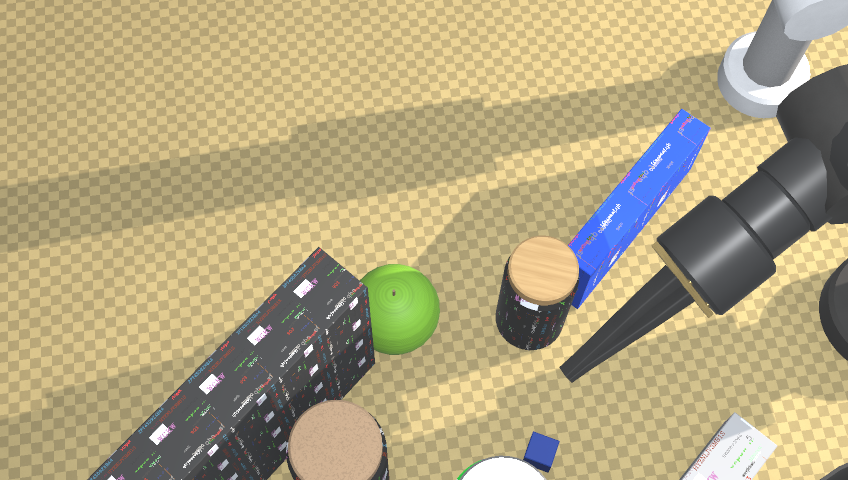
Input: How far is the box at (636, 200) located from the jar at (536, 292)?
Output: Roughly 15.5 centimeters
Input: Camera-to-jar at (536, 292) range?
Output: Roughly 95.9 centimeters
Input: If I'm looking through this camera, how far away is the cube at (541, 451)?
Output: Roughly 101.6 centimeters
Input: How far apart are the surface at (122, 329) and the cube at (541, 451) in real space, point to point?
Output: Roughly 41.3 centimeters
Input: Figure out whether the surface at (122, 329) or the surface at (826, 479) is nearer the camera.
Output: The surface at (826, 479)
